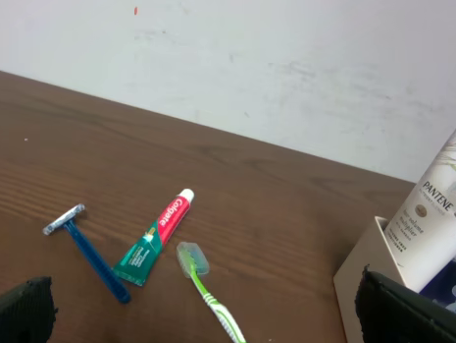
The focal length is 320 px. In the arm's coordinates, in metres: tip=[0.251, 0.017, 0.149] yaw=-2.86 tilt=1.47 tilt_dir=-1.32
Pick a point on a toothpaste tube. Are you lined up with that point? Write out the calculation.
Toothpaste tube: pixel (132, 269)
Where the gripper would land if lowered vertically: below the image
Error right in the image ≈ -0.022 m
Error up in the image ≈ 0.140 m
Image right, in the arm's axes = (cos(yaw), sin(yaw)) = (cos(-2.86), sin(-2.86)) = (-0.961, -0.278)
Image up, in the arm's axes = (-sin(yaw), cos(yaw)) = (0.278, -0.961)
Move = error right × image right + error up × image up = -0.022 × (-0.961, -0.278) + 0.140 × (0.278, -0.961) = (0.060, -0.128) m
New position = tip + move = (0.251, 0.017) + (0.060, -0.128) = (0.311, -0.111) m
Length of the move = √(0.060² + (-0.128)²) = 0.141 m
Lined up (within 0.02 m)? 0.141 ≥ 0.02, so no
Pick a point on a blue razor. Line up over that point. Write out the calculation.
Blue razor: pixel (65, 221)
Where the gripper would land if lowered vertically: below the image
Error right in the image ≈ -0.101 m
Error up in the image ≈ 0.188 m
Image right, in the arm's axes = (cos(yaw), sin(yaw)) = (cos(-2.86), sin(-2.86)) = (-0.961, -0.278)
Image up, in the arm's axes = (-sin(yaw), cos(yaw)) = (0.278, -0.961)
Move = error right × image right + error up × image up = -0.101 × (-0.961, -0.278) + 0.188 × (0.278, -0.961) = (0.149, -0.153) m
New position = tip + move = (0.251, 0.017) + (0.149, -0.153) = (0.400, -0.136) m
Length of the move = √(0.149² + (-0.153)²) = 0.214 m
Lined up to begin with (within 0.02 m)? 0.214 ≥ 0.02, so no
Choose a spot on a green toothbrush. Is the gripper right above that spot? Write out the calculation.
Green toothbrush: pixel (191, 257)
Where the gripper would land if lowered vertically: below the image
Error right in the image ≈ 0.032 m
Error up in the image ≈ 0.166 m
Image right, in the arm's axes = (cos(yaw), sin(yaw)) = (cos(-2.86), sin(-2.86)) = (-0.961, -0.278)
Image up, in the arm's axes = (-sin(yaw), cos(yaw)) = (0.278, -0.961)
Move = error right × image right + error up × image up = 0.032 × (-0.961, -0.278) + 0.166 × (0.278, -0.961) = (0.015, -0.168) m
New position = tip + move = (0.251, 0.017) + (0.015, -0.168) = (0.266, -0.151) m
Length of the move = √(0.015² + (-0.168)²) = 0.169 m
Lined up (within 0.02 m)? 0.169 ≥ 0.02, so no
